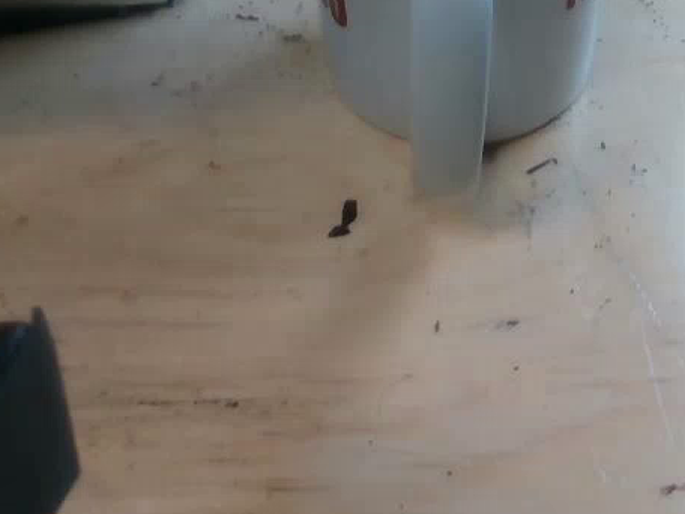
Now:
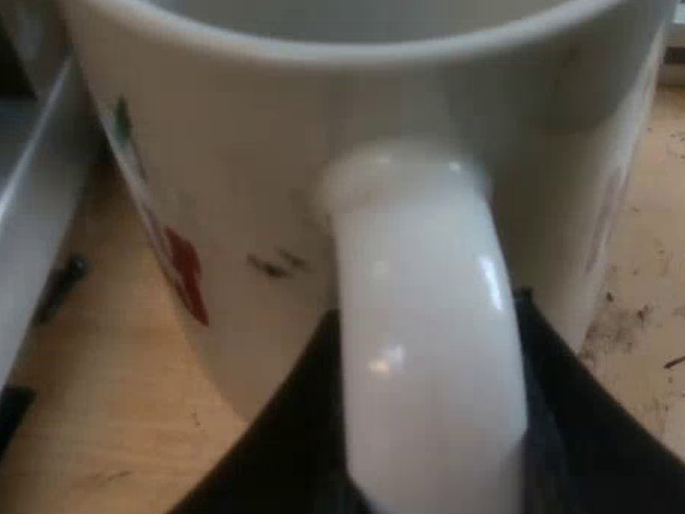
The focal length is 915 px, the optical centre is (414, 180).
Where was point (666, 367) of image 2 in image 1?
[529, 171]
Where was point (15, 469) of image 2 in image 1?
out of view
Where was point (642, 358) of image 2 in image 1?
[504, 166]
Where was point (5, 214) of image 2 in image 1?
out of view
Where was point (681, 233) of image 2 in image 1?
hidden
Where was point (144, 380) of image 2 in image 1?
out of view
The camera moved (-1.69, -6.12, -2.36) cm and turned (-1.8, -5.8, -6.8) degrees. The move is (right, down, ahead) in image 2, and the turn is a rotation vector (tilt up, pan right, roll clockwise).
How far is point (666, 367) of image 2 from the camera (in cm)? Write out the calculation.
In image 1: (529, 171)
Lens distortion: small
With the camera's turn undone = (529, 171) rotated by (1.8, 5.8, 6.8) degrees = (627, 161)
Parallax in y = 161 − 367 = -206 px
Pixels from centre = 161 − 180 = -19 px
Depth = (focal length × move down − pixels from centre × move ahead) ÷ parallax = (915 × (-6.12) − (-19) × (-2.36)) ÷ (-206) = (-5599.8 − 44.84) ÷ (-206) = -5644.64 ÷ (-206) = 27.4 cm
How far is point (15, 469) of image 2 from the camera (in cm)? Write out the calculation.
In image 1: out of view, so can't triangulate
Depth by eye ≈ 26.2 cm
